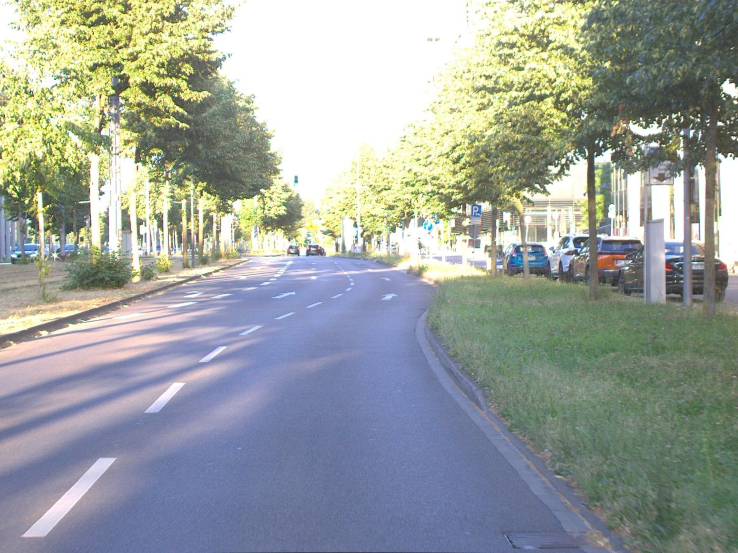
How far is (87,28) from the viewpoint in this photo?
136ft

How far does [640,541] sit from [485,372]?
341 inches

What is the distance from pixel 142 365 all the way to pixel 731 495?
38.7ft

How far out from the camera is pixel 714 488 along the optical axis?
9123 mm

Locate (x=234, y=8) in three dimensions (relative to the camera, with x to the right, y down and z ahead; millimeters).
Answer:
(-3551, -7022, 41587)

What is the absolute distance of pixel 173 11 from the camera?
134ft

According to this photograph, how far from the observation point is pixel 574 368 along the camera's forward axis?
16.6 meters

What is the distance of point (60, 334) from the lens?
83.5 feet

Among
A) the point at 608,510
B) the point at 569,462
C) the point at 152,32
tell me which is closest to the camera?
the point at 608,510

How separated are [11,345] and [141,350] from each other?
1.82m

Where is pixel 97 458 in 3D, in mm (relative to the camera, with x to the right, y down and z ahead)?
(-1933, 1293, 11237)

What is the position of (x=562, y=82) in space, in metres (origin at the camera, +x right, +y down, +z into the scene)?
(3.86, -3.85, 31.59)

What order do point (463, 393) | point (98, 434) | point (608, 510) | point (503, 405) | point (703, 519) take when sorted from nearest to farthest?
point (703, 519) < point (608, 510) < point (98, 434) < point (503, 405) < point (463, 393)

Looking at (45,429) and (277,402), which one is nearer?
(45,429)

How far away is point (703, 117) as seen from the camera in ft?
81.3

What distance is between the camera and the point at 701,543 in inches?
302

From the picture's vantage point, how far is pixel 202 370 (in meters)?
18.9

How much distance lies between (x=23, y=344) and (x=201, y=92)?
19876mm

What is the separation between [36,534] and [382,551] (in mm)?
1866

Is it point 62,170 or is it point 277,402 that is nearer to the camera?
point 277,402

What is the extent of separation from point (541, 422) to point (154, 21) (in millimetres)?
29980

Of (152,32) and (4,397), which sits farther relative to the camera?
(152,32)

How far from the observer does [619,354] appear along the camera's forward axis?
18.6 meters
